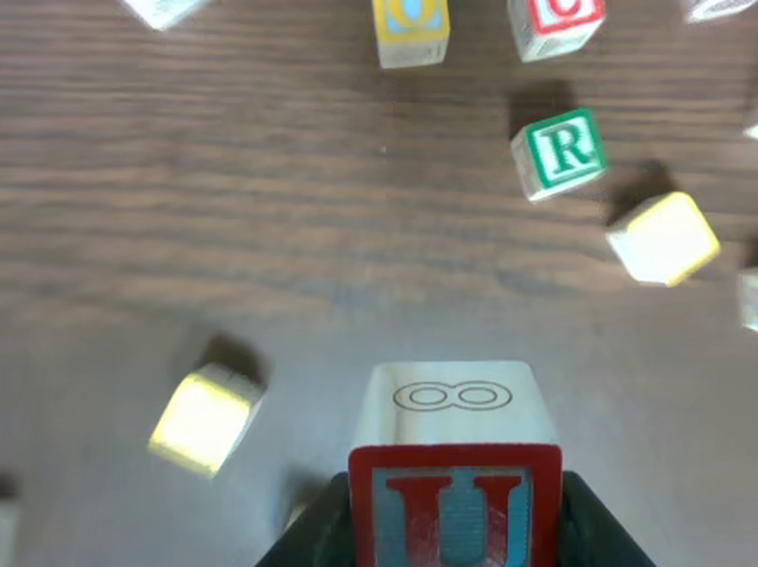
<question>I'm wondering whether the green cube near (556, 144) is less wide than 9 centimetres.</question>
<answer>yes</answer>
